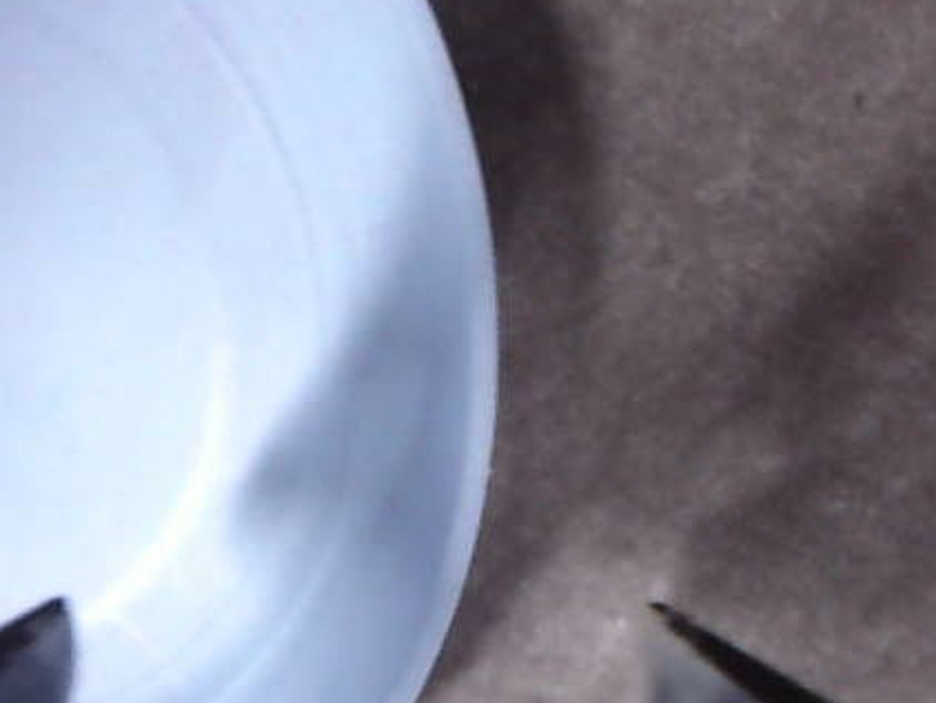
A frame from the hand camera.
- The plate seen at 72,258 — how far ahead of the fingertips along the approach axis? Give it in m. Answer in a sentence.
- The along-axis distance from the fingertips to the plate seen at 72,258 works out to 0.038 m.
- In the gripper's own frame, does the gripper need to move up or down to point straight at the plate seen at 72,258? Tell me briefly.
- Move up.
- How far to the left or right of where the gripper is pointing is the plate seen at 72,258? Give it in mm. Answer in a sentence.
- The left-right offset of the plate seen at 72,258 with respect to the end effector is 46 mm to the left.
